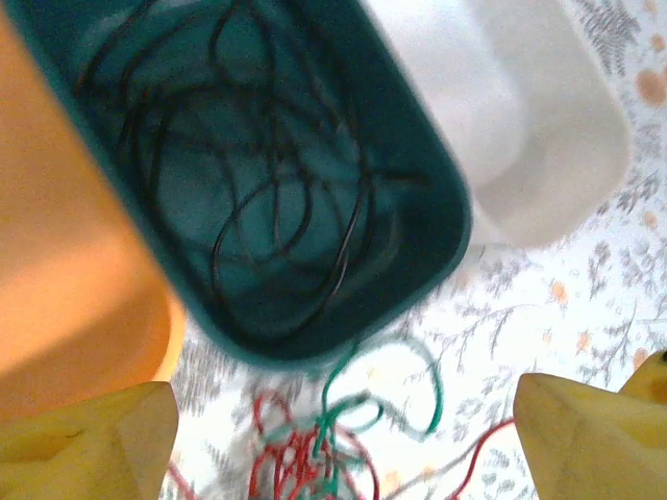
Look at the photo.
### If this photo were printed and then turned round through a half circle, which side would the orange tray at (63,261) be on, right or left?
Right.

### After spinning the image half a turn, is the orange tray at (63,261) on the left-hand side?
No.

